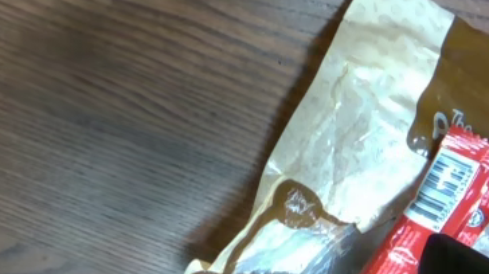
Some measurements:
**Question:** width of the barcode @ [449, 177]?
**Answer:** 0.015 meters.

**Question:** Okay, and how long is the barcode @ [449, 177]?
**Answer:** 0.032 meters.

